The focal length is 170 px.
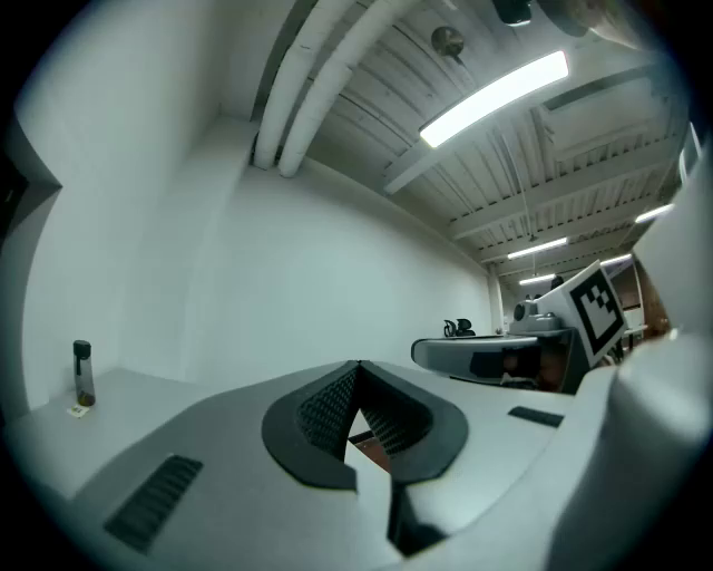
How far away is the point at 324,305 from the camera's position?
1329 mm

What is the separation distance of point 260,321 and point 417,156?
206.7cm

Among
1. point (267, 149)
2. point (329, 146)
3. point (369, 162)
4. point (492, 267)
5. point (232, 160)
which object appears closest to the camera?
point (232, 160)

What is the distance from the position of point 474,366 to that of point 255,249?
1304 millimetres

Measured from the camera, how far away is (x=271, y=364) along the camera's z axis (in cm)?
101.7

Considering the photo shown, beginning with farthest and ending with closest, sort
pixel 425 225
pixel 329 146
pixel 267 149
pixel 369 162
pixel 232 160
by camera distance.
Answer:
1. pixel 425 225
2. pixel 369 162
3. pixel 329 146
4. pixel 267 149
5. pixel 232 160

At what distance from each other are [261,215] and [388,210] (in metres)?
1.49

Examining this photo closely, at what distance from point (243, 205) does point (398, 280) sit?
1.66m

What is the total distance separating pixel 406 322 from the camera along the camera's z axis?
72.98 inches

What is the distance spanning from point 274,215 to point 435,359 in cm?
141.2

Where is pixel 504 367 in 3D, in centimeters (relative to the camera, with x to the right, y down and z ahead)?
(10.0, 5.8, 8.5)

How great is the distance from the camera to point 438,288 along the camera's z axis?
2.42 metres

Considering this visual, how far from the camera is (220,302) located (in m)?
0.90

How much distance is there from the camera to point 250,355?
3.121ft

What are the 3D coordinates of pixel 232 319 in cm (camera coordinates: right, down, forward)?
(-79.8, 24.0, 92.9)

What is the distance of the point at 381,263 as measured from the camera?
178.0 cm

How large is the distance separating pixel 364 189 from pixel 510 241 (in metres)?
3.98

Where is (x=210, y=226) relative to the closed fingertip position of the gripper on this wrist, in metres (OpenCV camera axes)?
(-0.841, -0.370, 0.646)

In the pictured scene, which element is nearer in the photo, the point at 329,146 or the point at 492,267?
the point at 329,146

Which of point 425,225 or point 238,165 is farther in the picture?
point 425,225

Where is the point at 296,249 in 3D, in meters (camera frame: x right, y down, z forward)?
(-0.465, -0.260, 1.266)

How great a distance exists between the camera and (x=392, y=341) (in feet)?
5.53

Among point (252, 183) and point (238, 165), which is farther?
point (252, 183)

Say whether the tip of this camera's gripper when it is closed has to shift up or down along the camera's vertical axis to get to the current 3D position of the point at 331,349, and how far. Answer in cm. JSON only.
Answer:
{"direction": "down", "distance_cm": 48.9}

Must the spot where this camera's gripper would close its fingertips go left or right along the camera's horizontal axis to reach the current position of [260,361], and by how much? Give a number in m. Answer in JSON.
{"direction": "left", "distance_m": 0.652}

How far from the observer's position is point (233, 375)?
861 mm

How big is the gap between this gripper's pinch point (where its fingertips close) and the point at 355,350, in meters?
1.42
